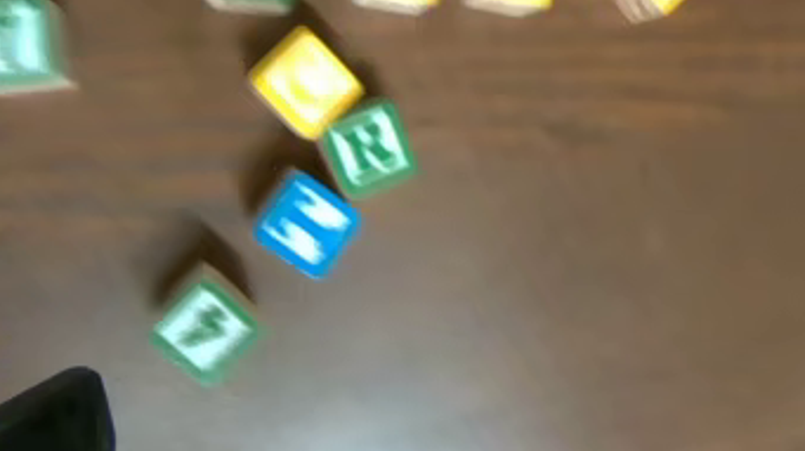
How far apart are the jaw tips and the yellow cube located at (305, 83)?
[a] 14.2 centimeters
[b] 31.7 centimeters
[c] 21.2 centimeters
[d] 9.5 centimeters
[c]
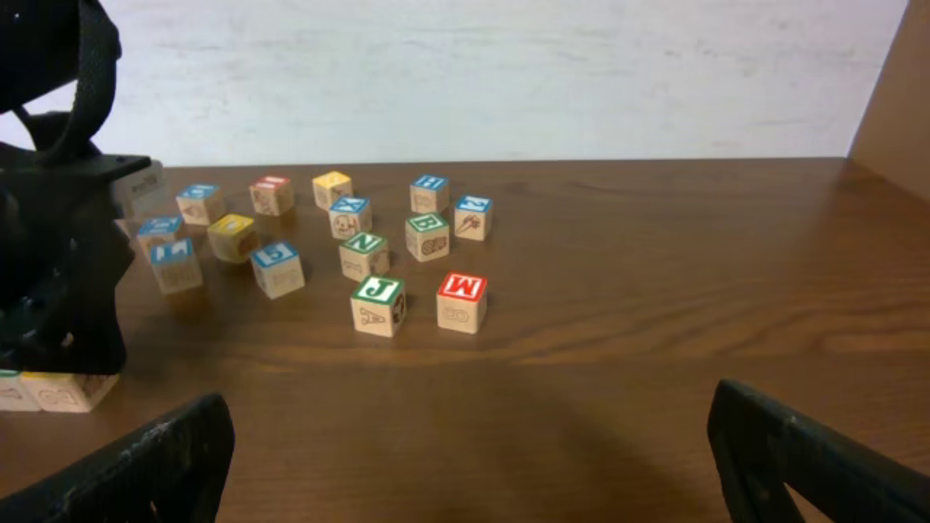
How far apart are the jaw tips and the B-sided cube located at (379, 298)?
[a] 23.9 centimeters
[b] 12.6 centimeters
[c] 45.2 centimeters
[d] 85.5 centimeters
[a]
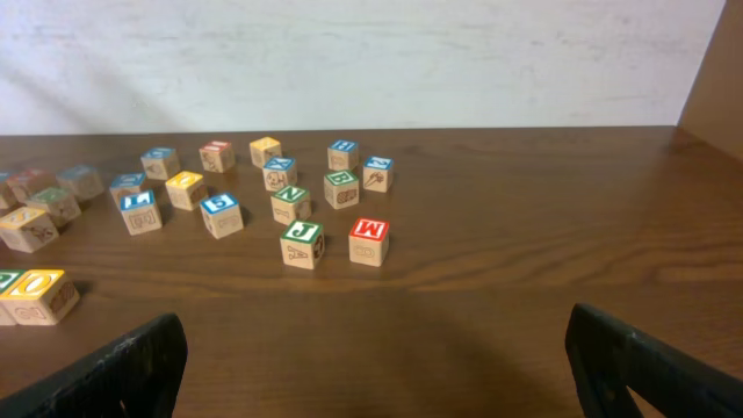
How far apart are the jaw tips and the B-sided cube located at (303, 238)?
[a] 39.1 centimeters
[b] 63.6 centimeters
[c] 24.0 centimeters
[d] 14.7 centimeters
[c]
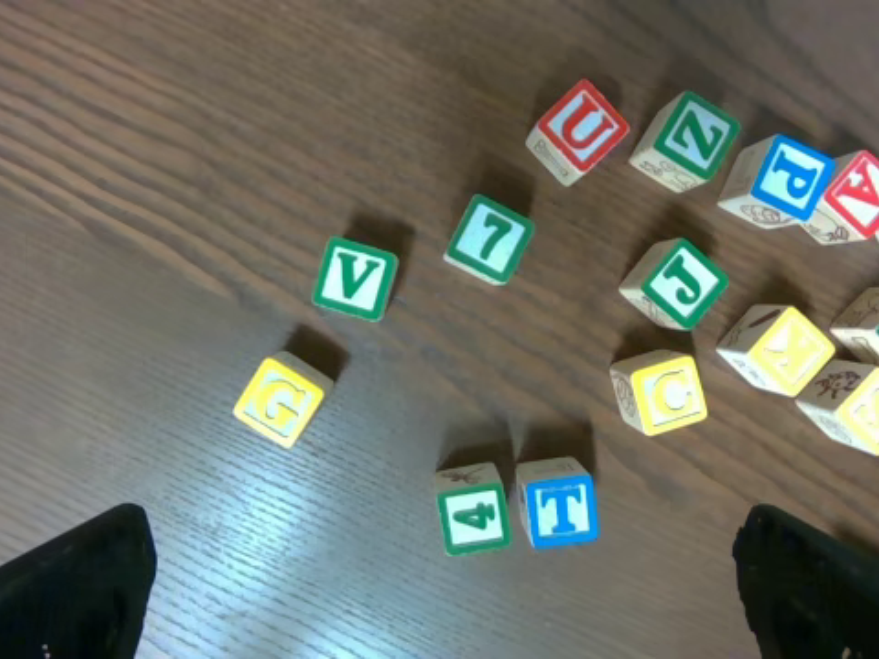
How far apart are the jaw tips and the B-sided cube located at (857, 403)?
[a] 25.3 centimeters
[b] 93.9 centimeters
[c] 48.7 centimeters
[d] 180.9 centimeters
[a]
